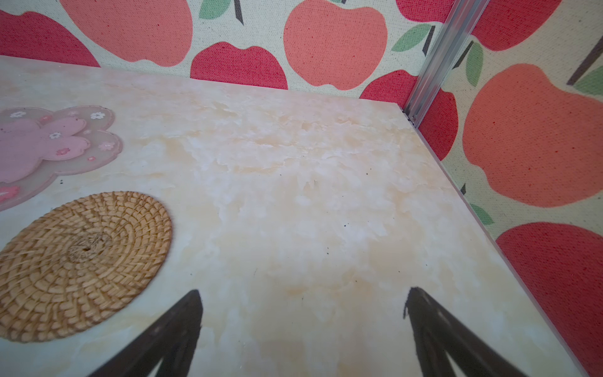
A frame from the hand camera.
depth at the spot at pixel (178, 206) (mm) = 198
depth to the spot at pixel (509, 176) (mm) = 280
the spot at pixel (219, 353) distance from lens (mm) = 134
closer one (the spot at pixel (185, 21), the spot at pixel (236, 211)) = spot at pixel (236, 211)
est. distance the spot at pixel (509, 176) to the spot at pixel (79, 18) (mm) = 678
the spot at pixel (79, 18) depth estimate (mm) = 337
